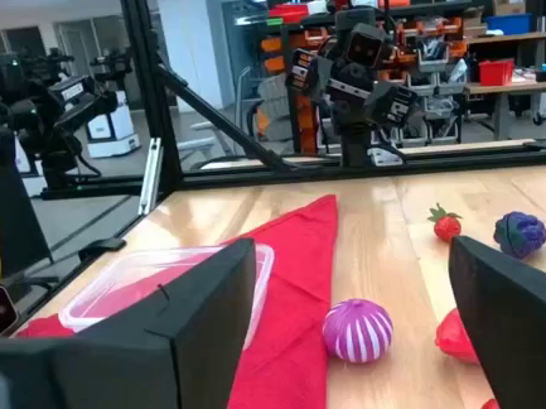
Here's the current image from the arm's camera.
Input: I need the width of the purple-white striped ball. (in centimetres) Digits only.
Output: 5.4
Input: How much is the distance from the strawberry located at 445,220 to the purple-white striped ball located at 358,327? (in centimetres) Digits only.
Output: 22.9
